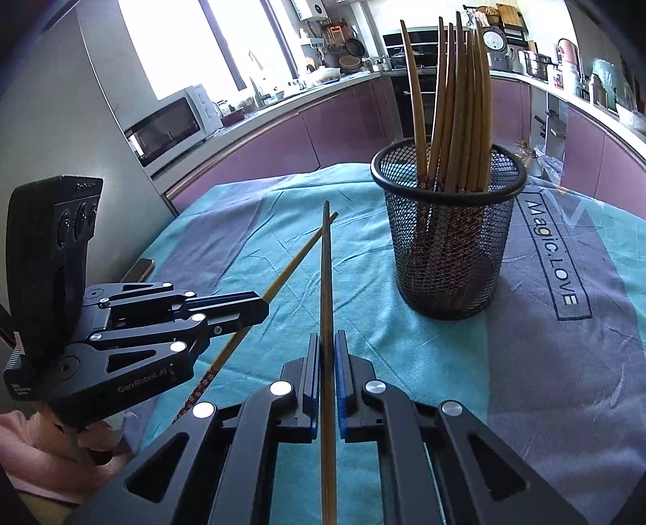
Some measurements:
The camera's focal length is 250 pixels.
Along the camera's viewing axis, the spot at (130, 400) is 7 centimetres out.
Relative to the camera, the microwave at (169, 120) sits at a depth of 62 centimetres.
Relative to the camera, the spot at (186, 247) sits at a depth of 34 centimetres.
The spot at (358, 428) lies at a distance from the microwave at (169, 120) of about 100 centimetres.
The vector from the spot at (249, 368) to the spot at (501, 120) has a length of 245 centimetres.
